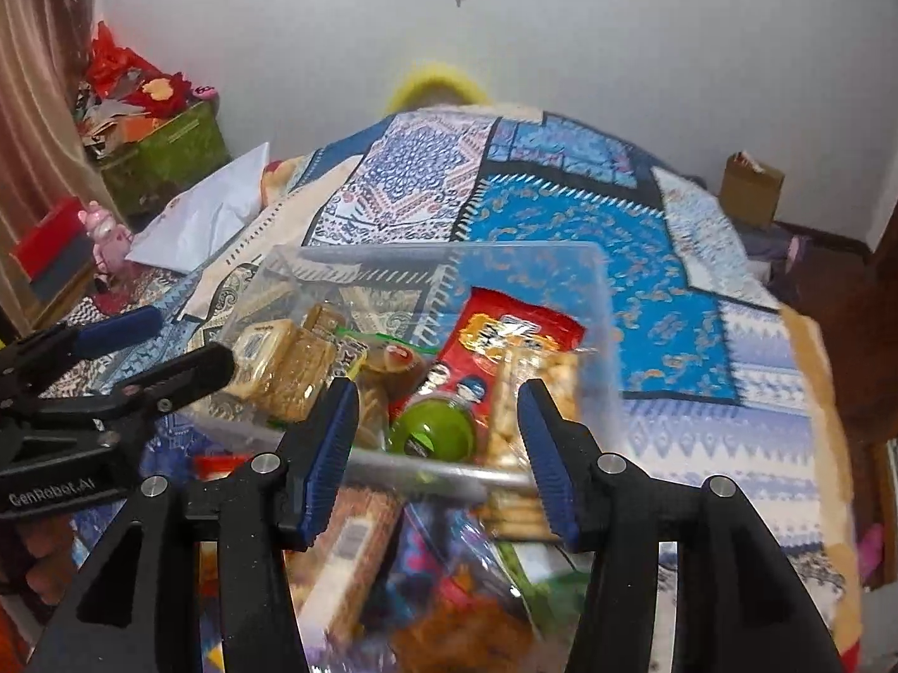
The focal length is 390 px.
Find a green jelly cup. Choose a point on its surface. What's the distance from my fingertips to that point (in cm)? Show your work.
Where the fingertips would meet: at (438, 402), depth ≈ 12.9 cm
Green jelly cup: at (437, 433), depth ≈ 20.0 cm
Ahead = object depth − fingertip depth = 20.0 − 12.9 = 7.1 cm
Right of the fingertips ≈ 0.0 cm
Down from the fingertips ≈ 3.7 cm
Straight-line distance = √(ahead² + right² + down²) = √(7.1² + 0.0² + 3.7²) = 8.0 cm
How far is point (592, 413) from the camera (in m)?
0.188
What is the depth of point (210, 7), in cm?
106.4
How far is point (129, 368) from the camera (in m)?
0.352
